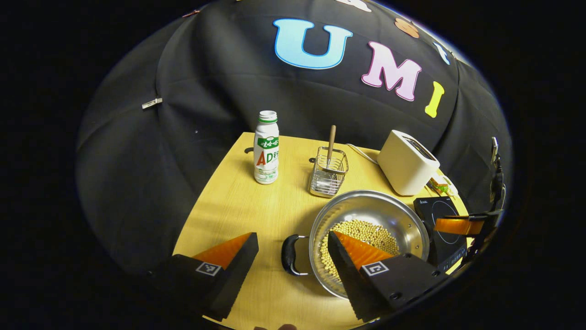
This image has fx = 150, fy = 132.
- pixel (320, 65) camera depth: 45.9 cm
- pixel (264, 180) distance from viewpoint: 35.8 cm
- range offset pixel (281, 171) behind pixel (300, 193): 5.9 cm
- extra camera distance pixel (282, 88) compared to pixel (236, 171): 13.9 cm
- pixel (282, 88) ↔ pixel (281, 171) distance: 39.3 cm
